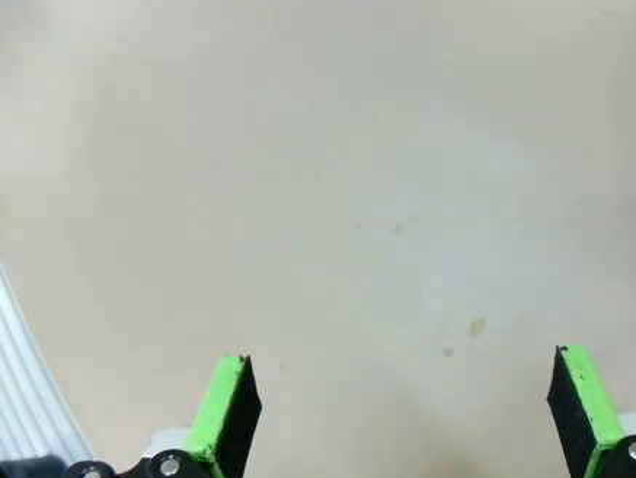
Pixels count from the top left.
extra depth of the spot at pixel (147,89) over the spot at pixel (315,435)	11.1 centimetres
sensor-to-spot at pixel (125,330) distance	39.1 centimetres
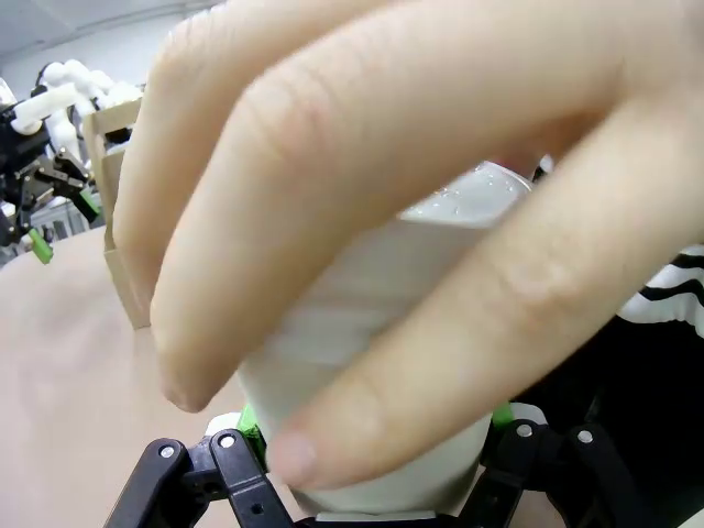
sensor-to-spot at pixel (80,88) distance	161.6 centimetres
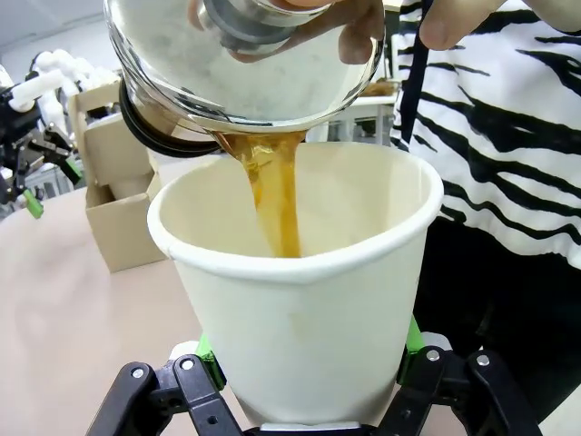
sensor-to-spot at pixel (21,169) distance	31.9 centimetres
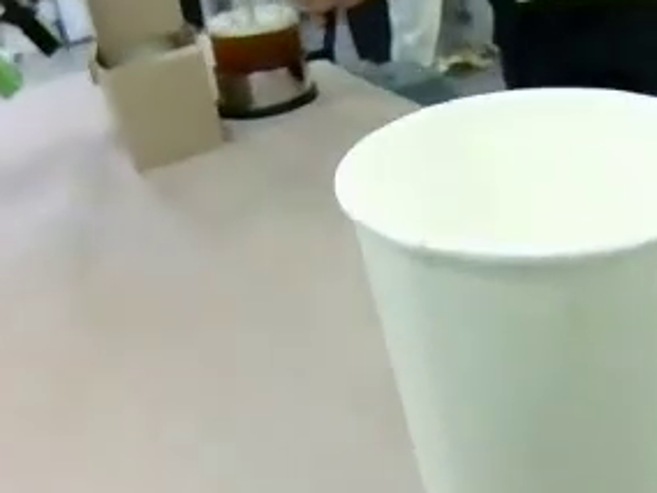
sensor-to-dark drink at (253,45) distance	75.4 centimetres
